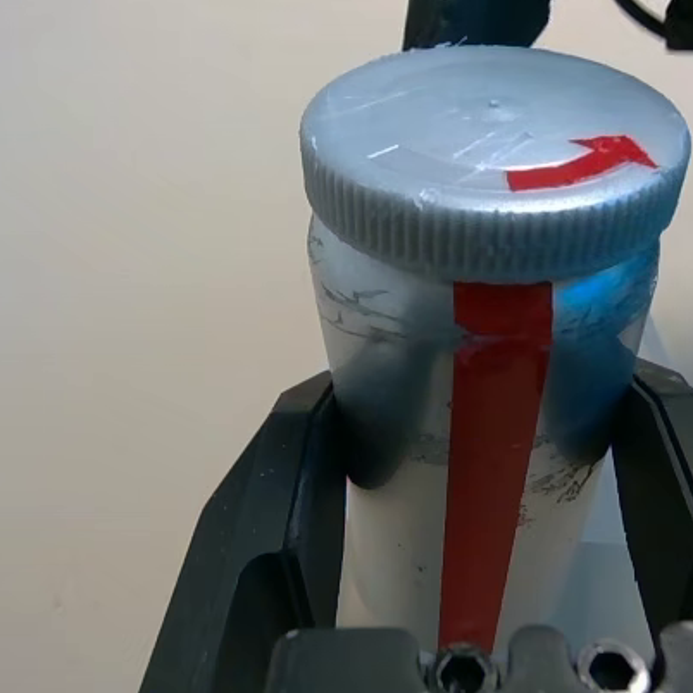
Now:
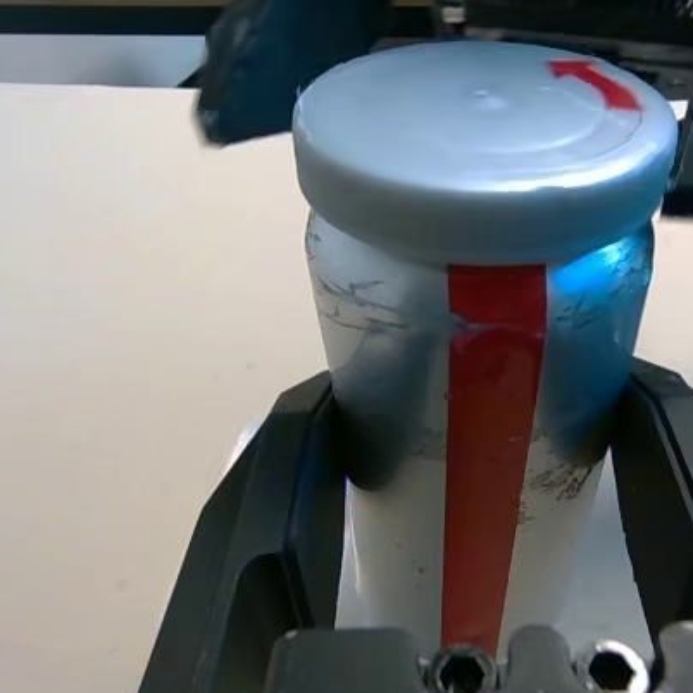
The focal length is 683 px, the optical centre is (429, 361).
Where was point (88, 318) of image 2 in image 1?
[120, 232]
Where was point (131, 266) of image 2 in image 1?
[157, 177]
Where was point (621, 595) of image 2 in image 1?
hidden
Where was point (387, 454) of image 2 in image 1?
on the gripper
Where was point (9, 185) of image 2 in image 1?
[26, 99]
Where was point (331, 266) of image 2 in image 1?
moved
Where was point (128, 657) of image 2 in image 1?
hidden
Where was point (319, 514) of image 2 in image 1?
on the gripper
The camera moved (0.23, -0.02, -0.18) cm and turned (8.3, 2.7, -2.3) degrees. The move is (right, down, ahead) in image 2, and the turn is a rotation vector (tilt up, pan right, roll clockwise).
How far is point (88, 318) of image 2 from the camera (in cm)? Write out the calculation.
Same point in image 1: (120, 232)
Lens distortion: small
Corrected for the turn = (120, 232) rotated by (-8.3, -2.7, 2.3) degrees = (90, 318)
Disparity in x = 90 − 88 = 2 px, too small to triangulate
Estimated depth ≈ 36.2 cm
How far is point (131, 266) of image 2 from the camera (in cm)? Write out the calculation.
Same point in image 1: (157, 177)
Lens distortion: small
Corrected for the turn = (157, 177) rotated by (-8.3, -2.7, 2.3) degrees = (133, 266)
Disparity in x = 133 − 131 = 2 px, too small to triangulate
Estimated depth ≈ 40.2 cm
